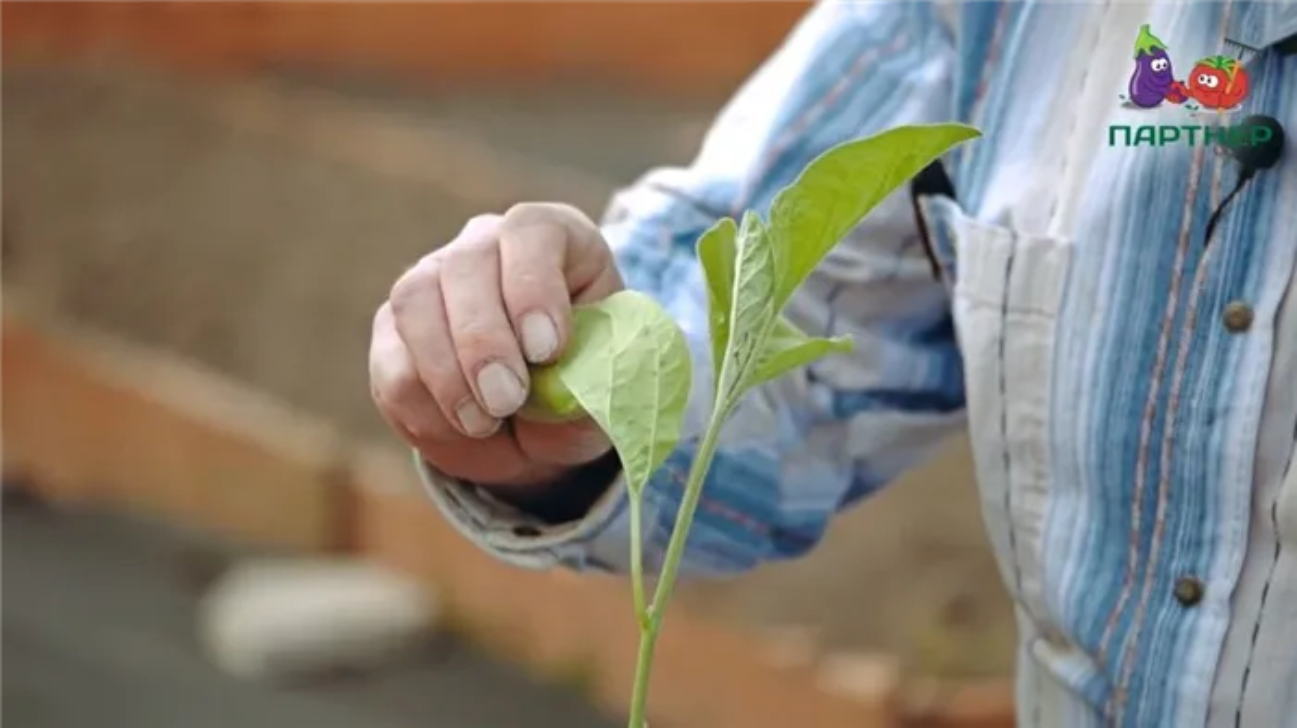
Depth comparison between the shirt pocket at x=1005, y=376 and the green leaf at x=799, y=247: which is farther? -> the shirt pocket
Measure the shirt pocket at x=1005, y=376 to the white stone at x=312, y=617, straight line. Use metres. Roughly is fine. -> 1.7 metres
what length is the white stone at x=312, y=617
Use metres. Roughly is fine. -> 0.2 metres
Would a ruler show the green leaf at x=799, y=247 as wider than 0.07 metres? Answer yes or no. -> no
